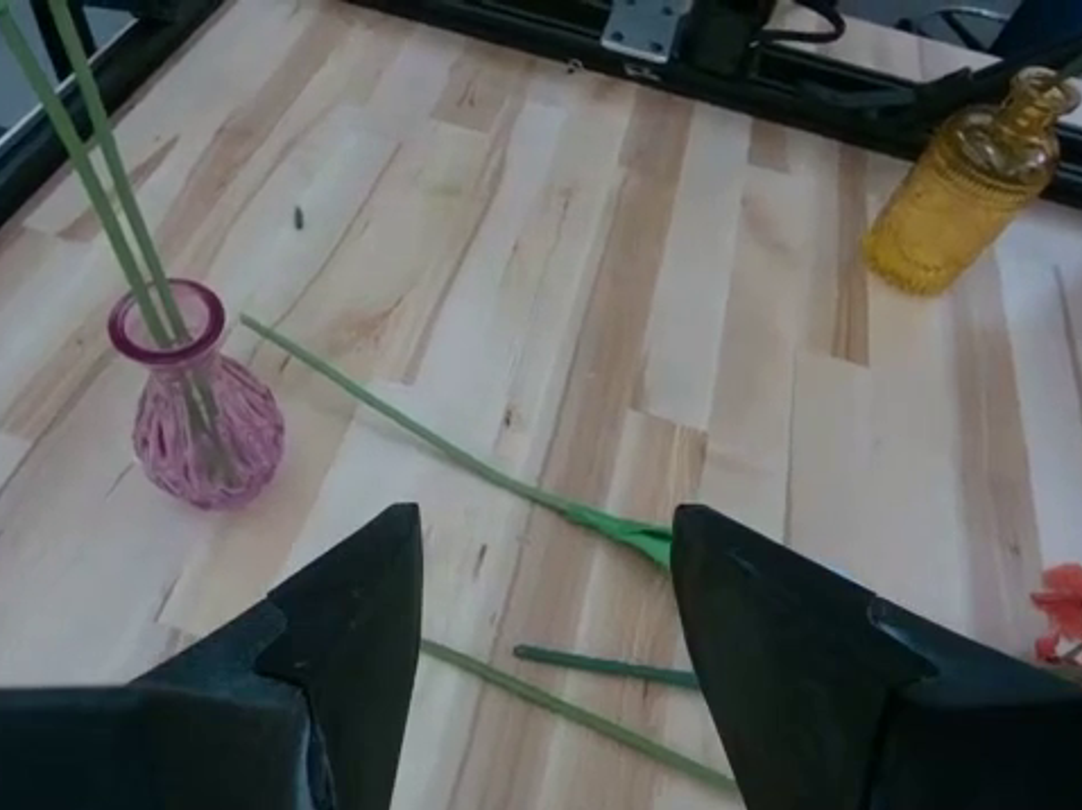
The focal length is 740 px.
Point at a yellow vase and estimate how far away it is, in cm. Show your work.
Location: (983, 168)
Endpoints: (933, 138), (1012, 215)
Span in pixels = sqrt((1012 - 933)**2 + (215 - 138)**2) = 110 px
True span ~ 6.2 cm
Depth = focal length * true span / span in pixels = 740 * 6.2 / 110 = 41.7 cm
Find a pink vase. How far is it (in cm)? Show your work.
Location: (213, 464)
Endpoints: (134, 425), (247, 368)
Span in pixels = sqrt((247 - 134)**2 + (425 - 368)**2) = 127 px
True span ~ 4.8 cm
Depth = focal length * true span / span in pixels = 740 * 4.8 / 127 = 28.0 cm
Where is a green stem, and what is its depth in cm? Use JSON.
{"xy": [440, 652], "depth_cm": 30.7}
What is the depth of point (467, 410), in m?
0.38
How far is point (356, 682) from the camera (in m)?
0.07
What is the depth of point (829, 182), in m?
0.51
